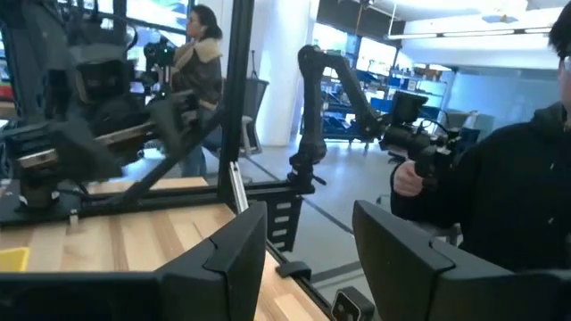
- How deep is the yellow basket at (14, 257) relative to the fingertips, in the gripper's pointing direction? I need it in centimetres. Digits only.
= 19.9
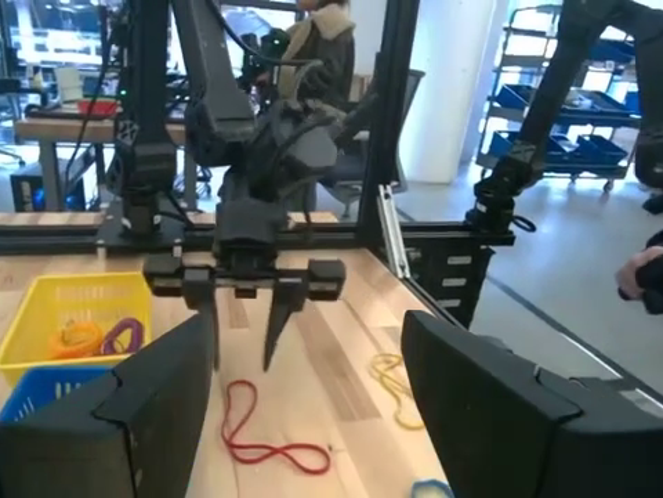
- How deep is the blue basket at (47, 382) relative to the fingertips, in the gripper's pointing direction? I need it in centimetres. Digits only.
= 17.5
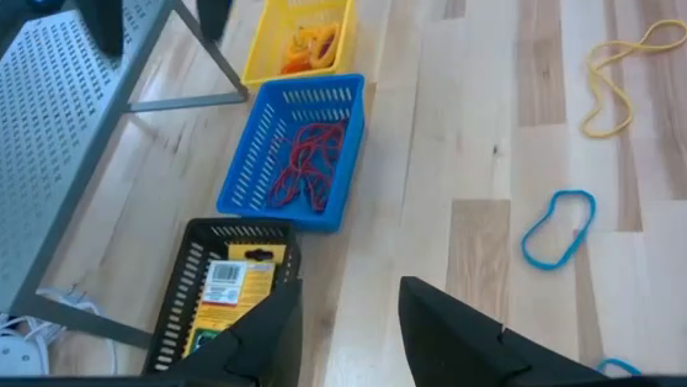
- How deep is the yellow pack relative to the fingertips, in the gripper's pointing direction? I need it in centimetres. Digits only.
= 22.5
